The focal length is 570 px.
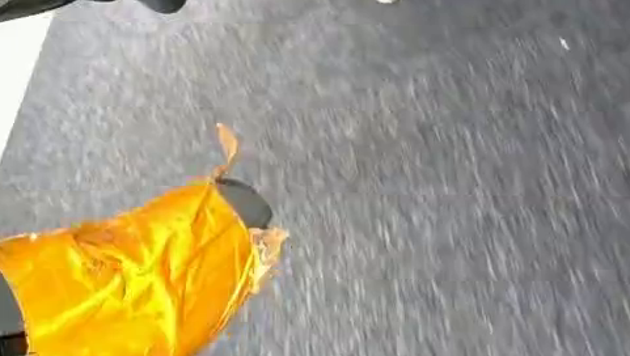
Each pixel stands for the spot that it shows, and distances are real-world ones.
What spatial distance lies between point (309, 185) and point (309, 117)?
0.121m

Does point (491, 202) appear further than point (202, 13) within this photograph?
No

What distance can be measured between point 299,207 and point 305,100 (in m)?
0.189

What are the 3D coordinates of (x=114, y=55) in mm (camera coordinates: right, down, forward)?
(-480, -293, 1300)

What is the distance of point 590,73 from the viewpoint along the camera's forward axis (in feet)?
2.310

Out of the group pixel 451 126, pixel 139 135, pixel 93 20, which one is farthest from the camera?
pixel 93 20

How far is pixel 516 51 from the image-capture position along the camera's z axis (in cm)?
76.5

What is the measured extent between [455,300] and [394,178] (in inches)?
7.05

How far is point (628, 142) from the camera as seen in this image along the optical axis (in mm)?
648

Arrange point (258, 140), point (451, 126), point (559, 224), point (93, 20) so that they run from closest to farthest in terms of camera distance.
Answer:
point (559, 224)
point (451, 126)
point (258, 140)
point (93, 20)

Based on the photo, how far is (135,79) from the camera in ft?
3.975

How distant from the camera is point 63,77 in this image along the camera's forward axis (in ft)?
4.564

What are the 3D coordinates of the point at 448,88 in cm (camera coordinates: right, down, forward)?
(17.6, -12.2, 79.0)

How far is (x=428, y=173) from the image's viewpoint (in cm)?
74.9

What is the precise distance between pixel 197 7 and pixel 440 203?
752mm

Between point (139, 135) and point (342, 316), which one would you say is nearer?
point (342, 316)

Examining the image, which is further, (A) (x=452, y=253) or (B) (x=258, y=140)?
(B) (x=258, y=140)

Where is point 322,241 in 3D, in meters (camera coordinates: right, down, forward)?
(0.008, 0.085, 0.784)

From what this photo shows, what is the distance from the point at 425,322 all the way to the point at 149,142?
0.647 meters

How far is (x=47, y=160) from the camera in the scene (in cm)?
125.2

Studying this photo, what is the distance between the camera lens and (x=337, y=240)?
0.773 m

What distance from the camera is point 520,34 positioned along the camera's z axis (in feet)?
2.535

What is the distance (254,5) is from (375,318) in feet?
2.201
